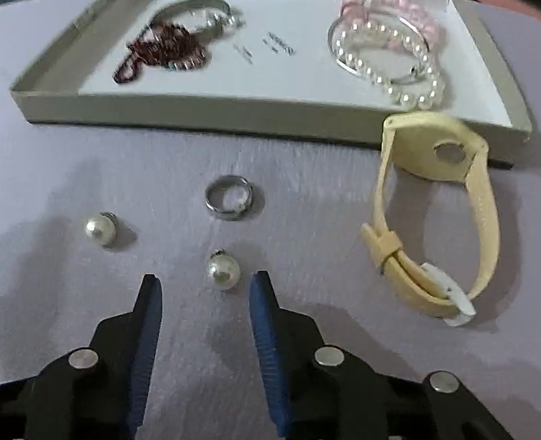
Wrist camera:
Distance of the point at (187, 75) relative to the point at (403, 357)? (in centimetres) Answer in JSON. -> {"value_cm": 19.6}
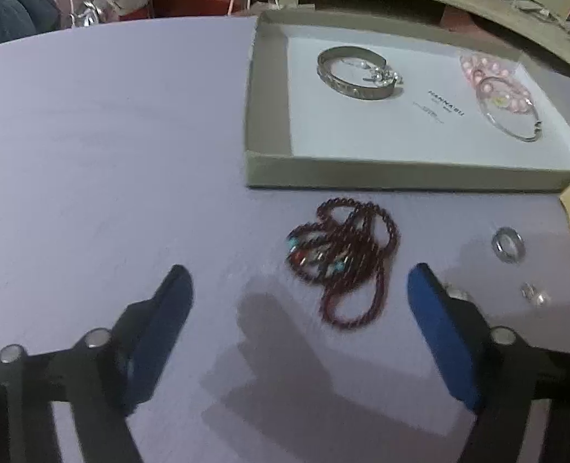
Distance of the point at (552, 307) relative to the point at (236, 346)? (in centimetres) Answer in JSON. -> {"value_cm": 17.0}
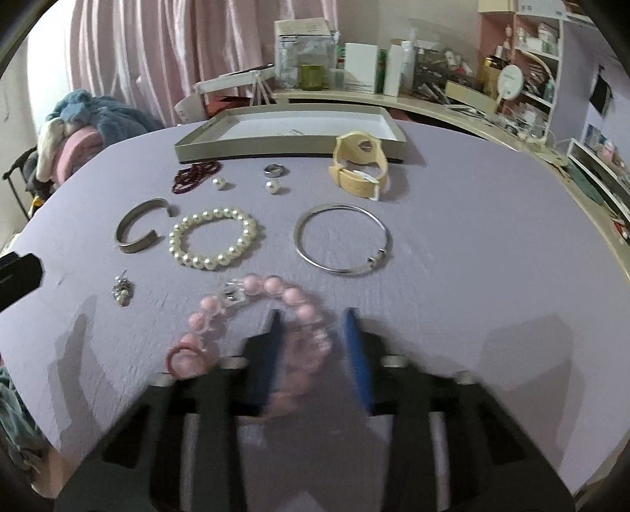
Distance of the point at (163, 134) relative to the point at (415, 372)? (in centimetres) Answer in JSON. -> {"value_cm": 59.5}
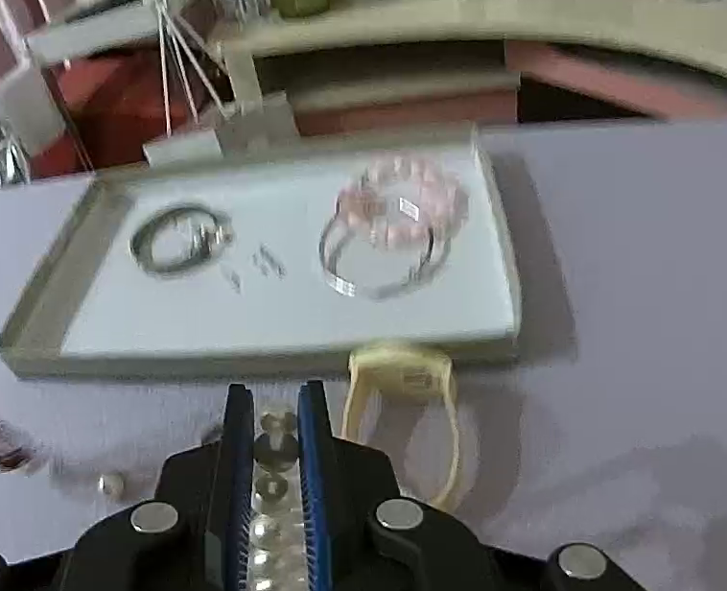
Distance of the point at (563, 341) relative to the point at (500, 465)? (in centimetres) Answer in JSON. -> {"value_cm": 7.8}
